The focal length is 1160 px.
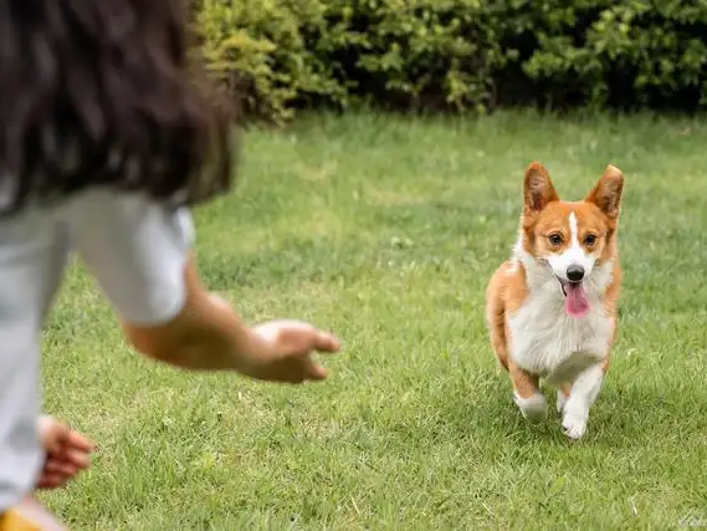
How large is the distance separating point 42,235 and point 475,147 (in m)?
8.75

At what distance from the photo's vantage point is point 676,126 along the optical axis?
1057 centimetres

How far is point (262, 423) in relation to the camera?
14.0 ft

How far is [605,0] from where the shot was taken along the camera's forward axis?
34.8ft

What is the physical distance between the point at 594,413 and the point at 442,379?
626 millimetres

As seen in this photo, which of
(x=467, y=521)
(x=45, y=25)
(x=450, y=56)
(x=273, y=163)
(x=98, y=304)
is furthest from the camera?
(x=450, y=56)

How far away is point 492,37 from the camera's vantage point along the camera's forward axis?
35.8 ft

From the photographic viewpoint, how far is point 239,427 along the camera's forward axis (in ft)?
13.9

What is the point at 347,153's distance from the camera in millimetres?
9305

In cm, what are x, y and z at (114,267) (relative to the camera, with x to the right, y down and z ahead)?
(-25, 0, 120)

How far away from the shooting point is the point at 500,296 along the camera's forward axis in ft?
14.8

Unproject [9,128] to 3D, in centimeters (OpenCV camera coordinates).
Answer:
(-31, -12, 106)

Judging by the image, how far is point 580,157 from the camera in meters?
9.20

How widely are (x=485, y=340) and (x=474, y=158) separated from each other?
4.27 m

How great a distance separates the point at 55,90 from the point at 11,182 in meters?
0.09

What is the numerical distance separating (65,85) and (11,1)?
0.09 metres

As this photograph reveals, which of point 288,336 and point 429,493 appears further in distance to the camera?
point 429,493

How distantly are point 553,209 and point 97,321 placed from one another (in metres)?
2.31

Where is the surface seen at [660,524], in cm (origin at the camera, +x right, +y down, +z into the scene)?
(91, 77, 345)

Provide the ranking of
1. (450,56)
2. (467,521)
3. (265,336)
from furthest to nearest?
(450,56), (467,521), (265,336)

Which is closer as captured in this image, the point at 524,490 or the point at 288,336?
the point at 288,336

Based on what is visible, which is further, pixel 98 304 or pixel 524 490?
pixel 98 304

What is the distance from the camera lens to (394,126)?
10223 millimetres
